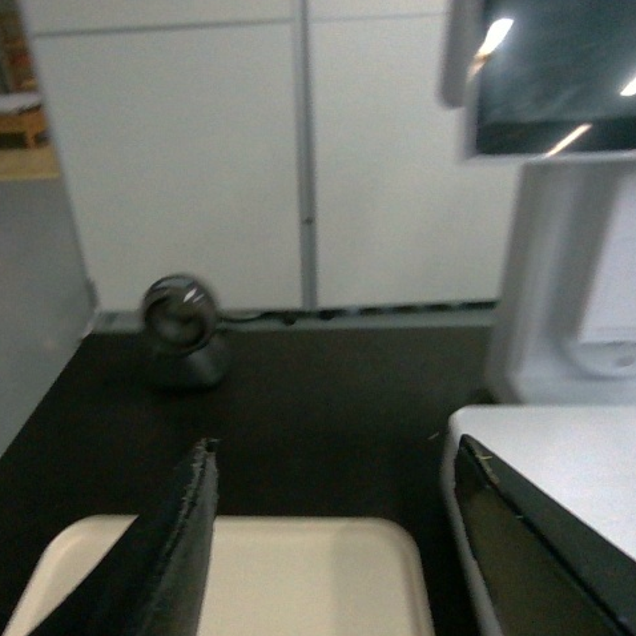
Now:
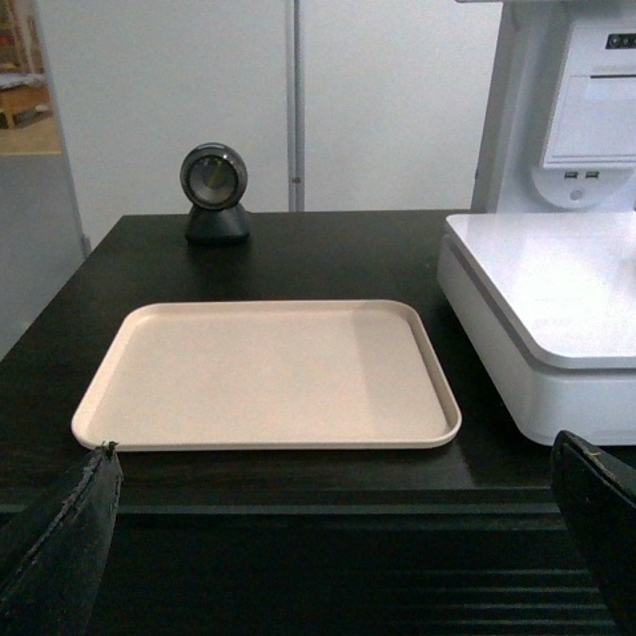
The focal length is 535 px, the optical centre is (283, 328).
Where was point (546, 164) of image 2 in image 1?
[583, 338]
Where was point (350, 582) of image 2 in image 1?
out of view
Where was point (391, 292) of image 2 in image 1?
[387, 490]
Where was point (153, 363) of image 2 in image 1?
out of view
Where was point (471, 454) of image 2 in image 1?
out of view
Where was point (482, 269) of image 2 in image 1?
hidden
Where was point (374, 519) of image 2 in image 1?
out of view
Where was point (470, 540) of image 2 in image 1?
out of view
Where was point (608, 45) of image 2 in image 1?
out of view
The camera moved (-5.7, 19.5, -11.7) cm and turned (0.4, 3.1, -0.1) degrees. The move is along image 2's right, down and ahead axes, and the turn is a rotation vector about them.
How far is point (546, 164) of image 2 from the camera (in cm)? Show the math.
Match in image 1: (583, 338)
Lens distortion: small
With the camera's turn undone = (583, 338) rotated by (-0.4, -3.1, 0.1) degrees = (546, 342)
Disparity in y = 342 - 164 = 178 px
Pixels from centre = 342 - 328 = 14 px
Depth = (focal length · move down - pixels from centre · move ahead) / disparity = (535 · 19.5 - 14 · (-11.7)) / 178 = (10432.5 - (-163.8)) / 178 = 10596.3 / 178 = 59.5 cm
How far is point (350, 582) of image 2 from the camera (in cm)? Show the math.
Match in image 1: out of view, so can't triangulate
Depth ≈ 39.6 cm
